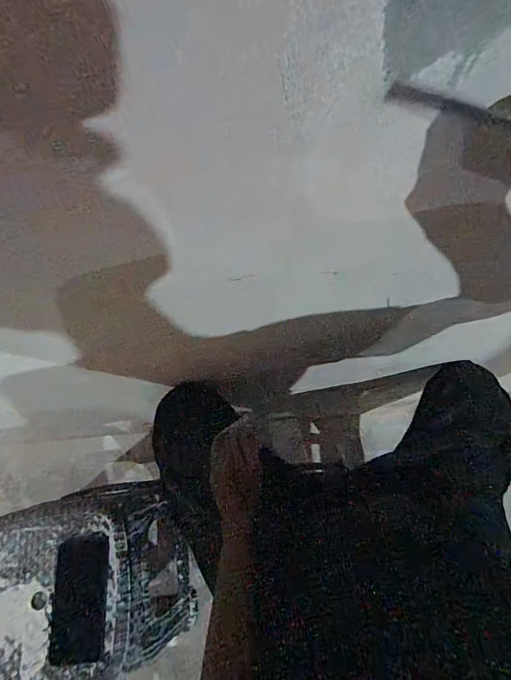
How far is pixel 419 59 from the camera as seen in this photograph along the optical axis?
0.706 feet

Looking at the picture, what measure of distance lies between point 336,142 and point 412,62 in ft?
0.20

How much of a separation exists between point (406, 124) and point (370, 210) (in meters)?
0.09

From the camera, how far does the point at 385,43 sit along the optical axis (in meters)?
0.20

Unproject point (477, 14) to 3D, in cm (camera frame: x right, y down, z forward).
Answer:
(11.3, -16.6, 19.6)

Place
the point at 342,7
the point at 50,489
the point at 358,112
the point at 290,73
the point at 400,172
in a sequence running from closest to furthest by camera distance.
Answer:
1. the point at 342,7
2. the point at 290,73
3. the point at 358,112
4. the point at 400,172
5. the point at 50,489

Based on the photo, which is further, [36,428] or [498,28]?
[36,428]

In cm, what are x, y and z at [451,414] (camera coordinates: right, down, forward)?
(34.7, 13.1, 68.5)

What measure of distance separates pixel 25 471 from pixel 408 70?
130.0 centimetres

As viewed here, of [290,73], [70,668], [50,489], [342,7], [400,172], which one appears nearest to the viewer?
[342,7]

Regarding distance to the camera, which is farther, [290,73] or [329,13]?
[290,73]

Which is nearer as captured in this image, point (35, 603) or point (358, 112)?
point (358, 112)

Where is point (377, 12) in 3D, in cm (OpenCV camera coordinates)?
(6.1, -16.3, 19.2)

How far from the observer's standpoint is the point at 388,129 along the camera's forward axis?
259 millimetres

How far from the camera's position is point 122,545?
2.147ft

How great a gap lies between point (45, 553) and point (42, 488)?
0.60m

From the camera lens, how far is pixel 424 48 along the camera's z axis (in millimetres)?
210

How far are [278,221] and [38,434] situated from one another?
45.53 inches

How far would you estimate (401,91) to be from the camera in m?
0.23

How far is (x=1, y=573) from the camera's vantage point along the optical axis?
24.71 inches

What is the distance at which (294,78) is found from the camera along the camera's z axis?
0.22 meters

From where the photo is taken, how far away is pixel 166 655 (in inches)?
37.56

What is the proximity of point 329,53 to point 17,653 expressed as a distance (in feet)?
2.73
